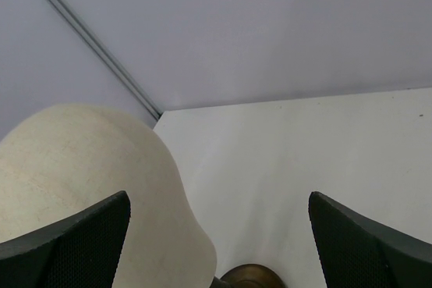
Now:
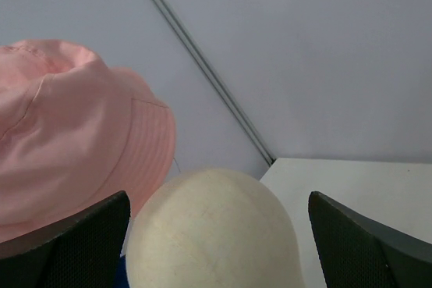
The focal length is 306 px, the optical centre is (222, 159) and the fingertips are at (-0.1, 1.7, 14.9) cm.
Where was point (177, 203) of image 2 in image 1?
[31, 142]
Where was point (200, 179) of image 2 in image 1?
[57, 112]
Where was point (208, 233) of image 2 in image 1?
[72, 168]
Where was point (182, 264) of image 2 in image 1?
[45, 207]
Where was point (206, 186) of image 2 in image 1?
[65, 119]
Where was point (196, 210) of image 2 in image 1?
[55, 146]
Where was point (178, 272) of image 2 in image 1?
[43, 217]
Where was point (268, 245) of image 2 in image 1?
[146, 173]
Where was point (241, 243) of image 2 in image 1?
[114, 174]
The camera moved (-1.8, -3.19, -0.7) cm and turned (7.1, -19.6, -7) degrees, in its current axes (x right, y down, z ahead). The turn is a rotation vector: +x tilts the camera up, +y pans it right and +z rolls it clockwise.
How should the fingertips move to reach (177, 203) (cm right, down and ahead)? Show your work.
Same point in image 1: (31, 142)
Lens distortion: small
Corrected for the turn = (31, 142) rotated by (-7.1, 19.6, 7) degrees = (156, 166)
Disparity in y = 166 - 203 = -37 px
Pixels from centre = 166 - 159 = 7 px
Depth = (focal length * move down - pixels from centre * move ahead) / disparity = (306 * (-3.19) - 7 * (-0.7)) / (-37) = (-976.14 - (-4.9)) / (-37) = -971.24 / (-37) = 26.2 cm
Right of the camera = (x - centre x) * depth / focal length = (177 - 222) * 26.2 / 306 = -3.9 cm
Down from the camera = (y - centre y) * depth / focal length = (203 - 159) * 26.2 / 306 = 3.8 cm
Offset = (right, down, depth) - fingertips = (-3.9, 3.8, 26.2) - (-0.1, 1.7, 14.9) = (-3.8, 2.1, 11.3) cm
Between the fingers? no
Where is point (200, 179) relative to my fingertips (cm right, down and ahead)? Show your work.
Same point in image 1: (57, 112)
Lens distortion: small
Corrected for the turn = (57, 112) rotated by (-7.1, 19.6, 7) degrees = (180, 142)
Disparity in y = 142 - 179 = -37 px
Pixels from centre = 142 - 159 = -17 px
Depth = (focal length * move down - pixels from centre * move ahead) / disparity = (306 * (-3.19) - (-17) * (-0.7)) / (-37) = (-976.14 - 11.9) / (-37) = -988.04 / (-37) = 26.7 cm
Right of the camera = (x - centre x) * depth / focal length = (200 - 222) * 26.7 / 306 = -1.9 cm
Down from the camera = (y - centre y) * depth / focal length = (179 - 159) * 26.7 / 306 = 1.7 cm
Offset = (right, down, depth) - fingertips = (-1.9, 1.7, 26.7) - (-0.1, 1.7, 14.9) = (-1.8, 0.0, 11.8) cm
Between the fingers? no
